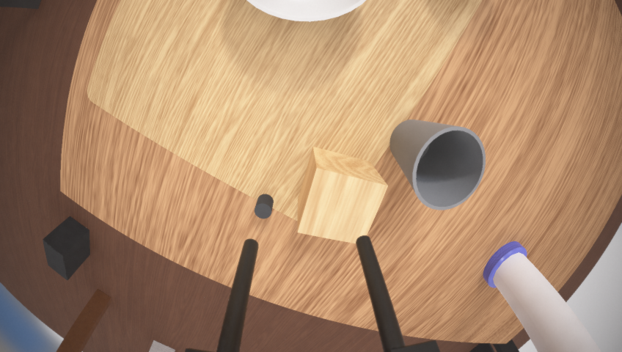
please estimate depth for the cap at pixel [264, 206] 25.7 centimeters.
distance camera the block at pixel [339, 196] 21.2 centimeters.
the depth at point [397, 48]? 22.4 centimeters.
What's the z-distance of the cup at pixel [440, 162] from the camera? 23.7 centimeters.
Depth to point [176, 238], please. 29.7 centimeters.
What's the as-the-crow-flies distance from the cup at pixel [440, 162] to the cap at pixel [264, 206]? 18.4 centimeters.
Compute the depth of point [226, 74] in camera coordinates. 22.8 centimeters.
Quick one: depth of point [103, 254]? 133.8 centimeters.
